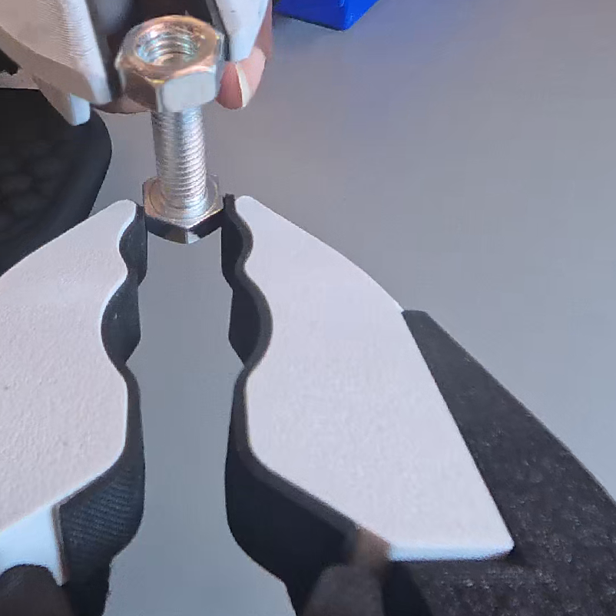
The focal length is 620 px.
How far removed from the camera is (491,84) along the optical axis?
31.6 cm

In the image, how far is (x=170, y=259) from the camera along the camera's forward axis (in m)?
0.257

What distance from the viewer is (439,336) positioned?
0.097 m

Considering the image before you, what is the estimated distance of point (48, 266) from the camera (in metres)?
0.098

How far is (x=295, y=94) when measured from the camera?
316mm

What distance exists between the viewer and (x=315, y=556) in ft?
0.240

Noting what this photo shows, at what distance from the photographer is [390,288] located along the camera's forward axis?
249 mm

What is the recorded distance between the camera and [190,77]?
94 millimetres
